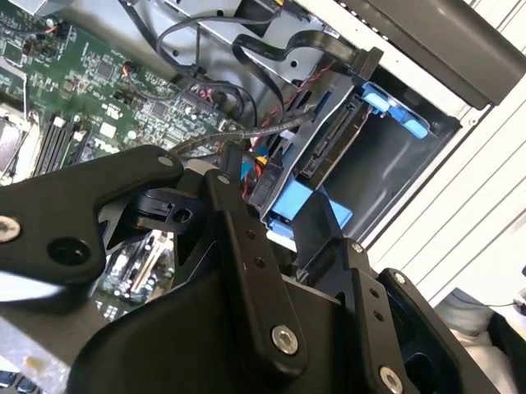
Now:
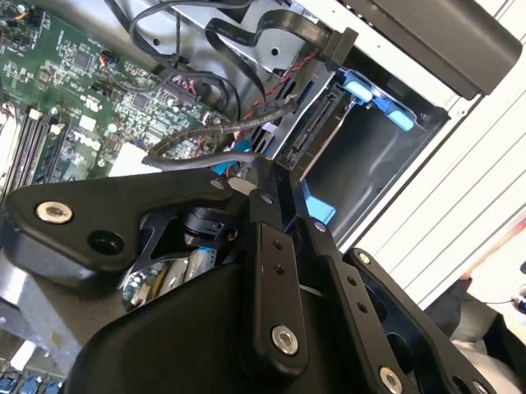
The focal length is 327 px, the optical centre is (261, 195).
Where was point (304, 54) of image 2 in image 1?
[321, 66]
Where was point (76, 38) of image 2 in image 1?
[99, 49]
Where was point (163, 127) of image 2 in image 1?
[180, 134]
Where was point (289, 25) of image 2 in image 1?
[321, 44]
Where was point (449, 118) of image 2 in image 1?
[461, 127]
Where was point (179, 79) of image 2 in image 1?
[197, 88]
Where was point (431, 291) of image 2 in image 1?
[440, 291]
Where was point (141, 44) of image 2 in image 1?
[165, 56]
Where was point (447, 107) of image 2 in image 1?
[459, 116]
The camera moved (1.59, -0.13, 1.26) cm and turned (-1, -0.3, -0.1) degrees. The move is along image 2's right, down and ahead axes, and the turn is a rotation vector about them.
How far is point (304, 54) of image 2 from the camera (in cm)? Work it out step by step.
Same point in image 1: (321, 66)
Lens distortion: small
Without the rotation = (321, 66) rotated by (1, 0.3, 0.1) degrees = (323, 59)
Disparity in x = 323 - 304 = 19 px
Pixels from centre = 323 - 261 = 62 px
Depth = (focal length * move right - pixels from centre * move ahead) / disparity = (327 * 1.59 - 62 * 1.26) / 19 = (519.93 - 78.12) / 19 = 441.81 / 19 = 23.3 cm
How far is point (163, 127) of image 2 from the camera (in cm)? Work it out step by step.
Same point in image 1: (180, 134)
Lens distortion: small
Without the rotation = (180, 134) rotated by (1, 0.3, 0.1) degrees = (182, 128)
Disparity in x = 182 - 163 = 19 px
Pixels from centre = 182 - 261 = -79 px
Depth = (focal length * move right - pixels from centre * move ahead) / disparity = (327 * 1.59 - (-79) * 1.26) / 19 = (519.93 - (-99.54)) / 19 = 619.47 / 19 = 32.6 cm
